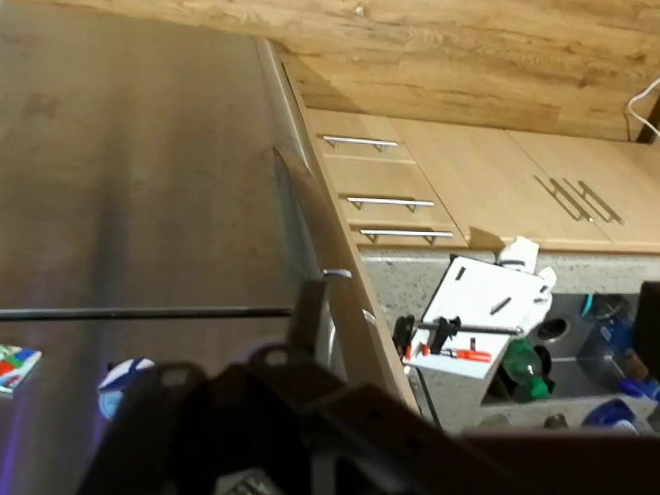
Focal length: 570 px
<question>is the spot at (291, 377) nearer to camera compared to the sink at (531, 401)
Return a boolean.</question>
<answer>True</answer>
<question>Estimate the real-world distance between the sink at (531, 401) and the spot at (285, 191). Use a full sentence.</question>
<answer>A straight line from the sink at (531, 401) to the spot at (285, 191) would be 88.5 cm long.</answer>
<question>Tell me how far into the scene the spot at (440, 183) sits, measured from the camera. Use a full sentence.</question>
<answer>The spot at (440, 183) is at a depth of 134.7 cm.</answer>
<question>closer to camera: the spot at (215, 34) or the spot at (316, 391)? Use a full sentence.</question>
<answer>The spot at (215, 34) and the spot at (316, 391) differ in depth, and the closer of them is the spot at (316, 391).</answer>
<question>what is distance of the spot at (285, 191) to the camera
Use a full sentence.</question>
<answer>The camera is separated from the spot at (285, 191) by 83.8 cm.</answer>
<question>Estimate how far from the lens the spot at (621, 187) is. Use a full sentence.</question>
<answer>From the viewpoint of this photo, the spot at (621, 187) is 152.1 cm away.</answer>
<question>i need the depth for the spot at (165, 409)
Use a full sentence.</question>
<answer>The spot at (165, 409) has a depth from the camera of 10.1 cm.</answer>
